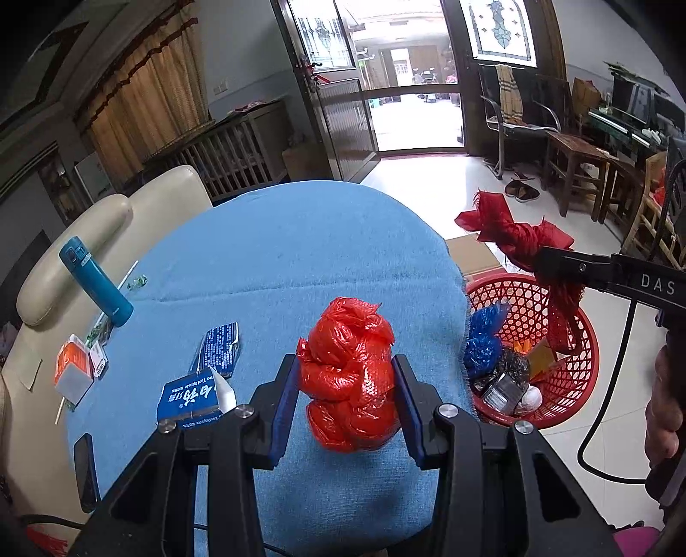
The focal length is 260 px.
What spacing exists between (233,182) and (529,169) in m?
2.643

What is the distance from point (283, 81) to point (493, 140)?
203.3 cm

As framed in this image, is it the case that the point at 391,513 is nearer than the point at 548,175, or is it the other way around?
the point at 391,513

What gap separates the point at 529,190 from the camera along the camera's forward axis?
1397mm

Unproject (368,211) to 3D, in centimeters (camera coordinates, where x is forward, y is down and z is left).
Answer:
(46.6, -15.2, -4.8)

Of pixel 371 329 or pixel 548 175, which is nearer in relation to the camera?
pixel 371 329

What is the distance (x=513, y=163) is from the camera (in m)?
1.807

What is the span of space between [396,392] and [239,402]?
221 millimetres

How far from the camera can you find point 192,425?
0.213m

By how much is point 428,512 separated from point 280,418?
0.187 m

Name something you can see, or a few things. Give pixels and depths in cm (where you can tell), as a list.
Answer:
- cream sofa [86,223]
- crumpled red plastic bag [350,377]: 10.9 cm
- teal bottle [97,283]
- basket [575,369]
- phone [86,471]
- blue toothpaste box [193,399]: 22.5 cm

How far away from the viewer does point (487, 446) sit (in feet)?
0.202

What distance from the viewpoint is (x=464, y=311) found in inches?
11.40

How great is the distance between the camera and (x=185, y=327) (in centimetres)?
36.8

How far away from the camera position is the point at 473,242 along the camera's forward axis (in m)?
0.597

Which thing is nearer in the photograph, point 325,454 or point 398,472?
point 398,472

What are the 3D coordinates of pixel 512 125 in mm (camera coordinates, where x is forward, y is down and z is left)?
(1291, -1206, -1211)

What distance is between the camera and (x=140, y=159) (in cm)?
247.0
